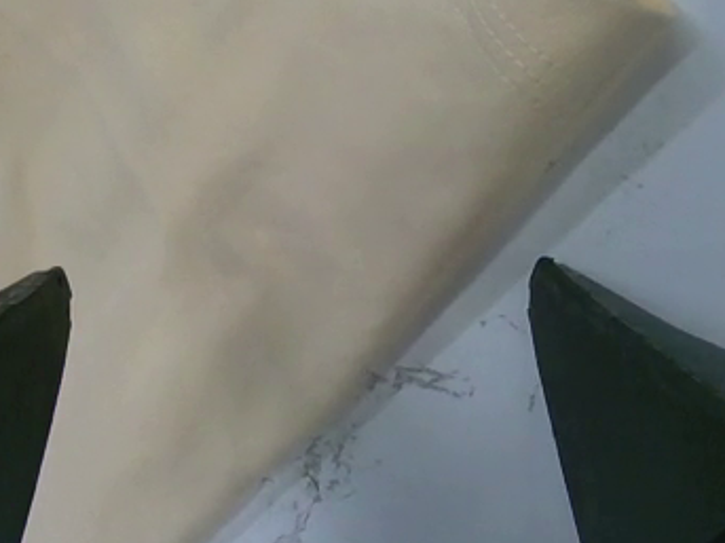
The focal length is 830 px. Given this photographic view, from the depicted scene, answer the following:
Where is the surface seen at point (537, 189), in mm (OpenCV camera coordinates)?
(32, -15, 151)

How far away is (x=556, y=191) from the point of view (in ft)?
0.492

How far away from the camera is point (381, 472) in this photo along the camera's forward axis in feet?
0.623

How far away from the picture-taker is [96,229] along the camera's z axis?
8.65 inches

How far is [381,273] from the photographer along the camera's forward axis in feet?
0.562

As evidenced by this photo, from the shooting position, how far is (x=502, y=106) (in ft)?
0.452

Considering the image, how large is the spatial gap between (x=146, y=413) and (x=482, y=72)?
0.139m

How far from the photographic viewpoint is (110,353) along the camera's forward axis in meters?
0.229

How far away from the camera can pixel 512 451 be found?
0.553ft

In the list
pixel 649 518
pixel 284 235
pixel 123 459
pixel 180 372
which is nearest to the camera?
pixel 649 518

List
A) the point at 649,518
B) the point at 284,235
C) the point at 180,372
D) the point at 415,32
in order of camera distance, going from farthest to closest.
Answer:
the point at 180,372 → the point at 284,235 → the point at 415,32 → the point at 649,518

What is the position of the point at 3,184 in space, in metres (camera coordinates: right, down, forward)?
(-0.105, -0.025, 0.235)

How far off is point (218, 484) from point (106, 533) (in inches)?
2.22

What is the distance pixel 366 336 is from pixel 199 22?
79 millimetres

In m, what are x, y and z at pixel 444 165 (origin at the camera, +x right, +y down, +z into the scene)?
(0.015, -0.020, 0.154)

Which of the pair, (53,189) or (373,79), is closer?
(373,79)

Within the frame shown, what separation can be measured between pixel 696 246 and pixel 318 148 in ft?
0.246

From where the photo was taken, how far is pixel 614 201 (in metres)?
0.145

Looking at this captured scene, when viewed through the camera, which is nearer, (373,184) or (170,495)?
(373,184)

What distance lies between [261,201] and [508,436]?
0.071m

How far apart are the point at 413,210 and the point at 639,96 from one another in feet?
0.153

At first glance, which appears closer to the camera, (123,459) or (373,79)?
(373,79)

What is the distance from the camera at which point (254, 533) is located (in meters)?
0.220
